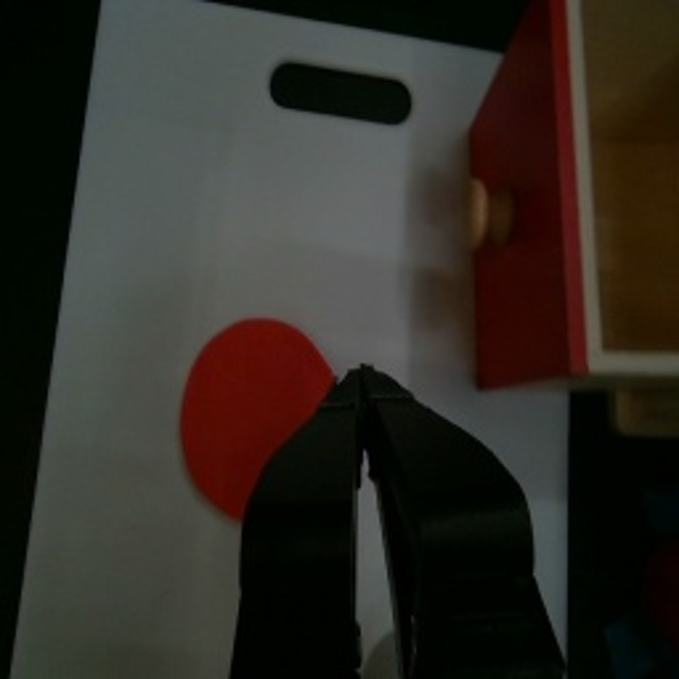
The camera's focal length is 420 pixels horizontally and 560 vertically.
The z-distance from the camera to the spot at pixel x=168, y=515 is 0.21 m.
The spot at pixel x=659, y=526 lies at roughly 0.23 m from the camera.
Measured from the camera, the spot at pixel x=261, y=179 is 0.24 m away.
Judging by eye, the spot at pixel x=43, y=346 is 0.22 m from the camera.
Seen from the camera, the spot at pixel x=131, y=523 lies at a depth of 0.21 m.
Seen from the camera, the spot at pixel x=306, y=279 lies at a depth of 0.23 m.
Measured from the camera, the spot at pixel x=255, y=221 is 0.24 m away.
